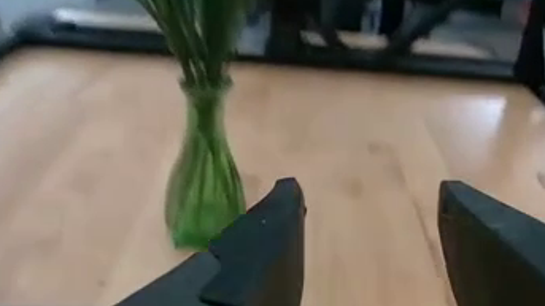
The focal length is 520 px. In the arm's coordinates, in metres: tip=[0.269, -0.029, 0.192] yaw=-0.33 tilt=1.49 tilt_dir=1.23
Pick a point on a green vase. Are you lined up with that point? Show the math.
Green vase: at (204, 176)
Spot straight below the gripper: below the image
Gap right in the image ≈ -0.089 m
Gap up in the image ≈ 0.239 m
Image right, in the arm's axes = (cos(yaw), sin(yaw)) = (cos(-0.33), sin(-0.33)) = (0.946, -0.324)
Image up, in the arm's axes = (-sin(yaw), cos(yaw)) = (0.324, 0.946)
Move = gap right × image right + gap up × image up = -0.089 × (0.946, -0.324) + 0.239 × (0.324, 0.946) = (-0.007, 0.255) m
New position = tip + move = (0.269, -0.029) + (-0.007, 0.255) = (0.262, 0.226) m
Length of the move = √((-0.007)² + 0.255²) = 0.255 m
Lined up (within 0.02 m)? 0.255 ≥ 0.02, so no
